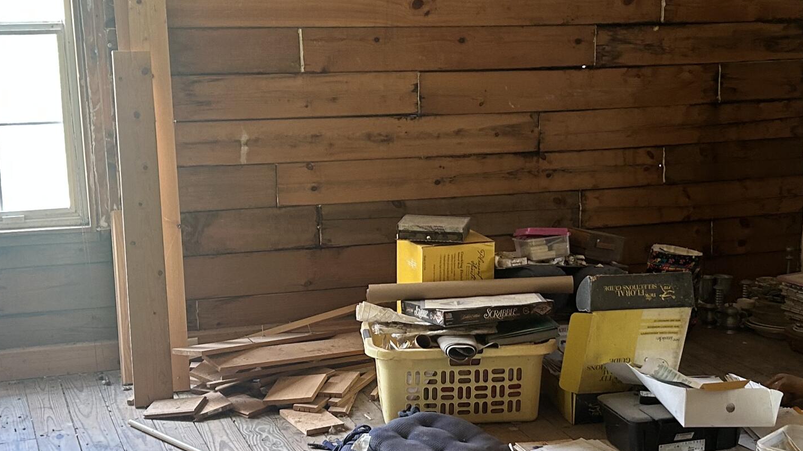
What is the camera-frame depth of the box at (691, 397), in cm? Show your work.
Opposite edges: (608, 371), (782, 394)
True size parallel to the image plane: about 59.1 cm
Size in pixels = sqrt((782 - 608)^2 + (394 - 371)^2) = 176 px
Focal length: about 1260 px
Depth = focal length * true size / size in pixels = 1260 * 59.1 / 176 = 423.1 cm
